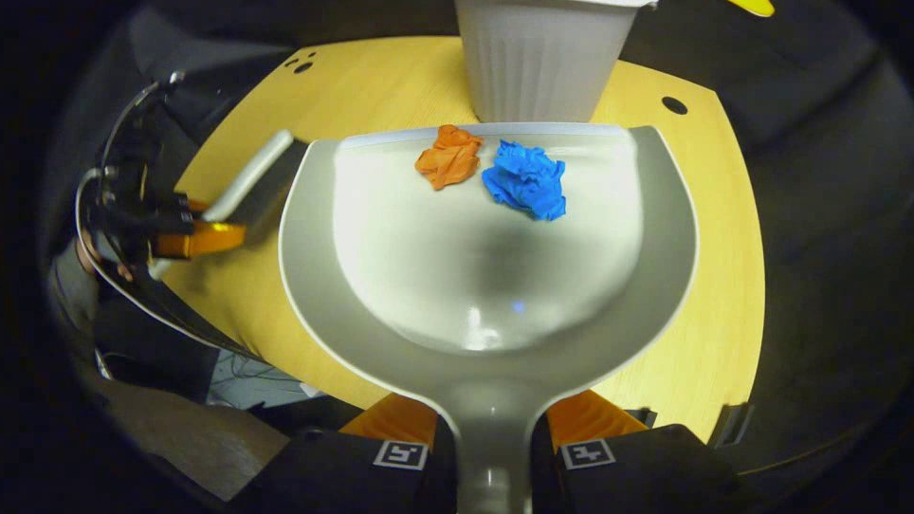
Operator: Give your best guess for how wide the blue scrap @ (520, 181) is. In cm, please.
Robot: 4.1cm.
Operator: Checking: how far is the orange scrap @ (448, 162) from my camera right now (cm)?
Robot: 17.0cm.
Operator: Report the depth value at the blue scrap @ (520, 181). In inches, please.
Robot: 6.4in.
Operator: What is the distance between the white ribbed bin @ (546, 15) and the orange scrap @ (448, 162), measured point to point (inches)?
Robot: 6.8in.
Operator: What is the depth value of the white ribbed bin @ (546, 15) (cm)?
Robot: 18.5cm.
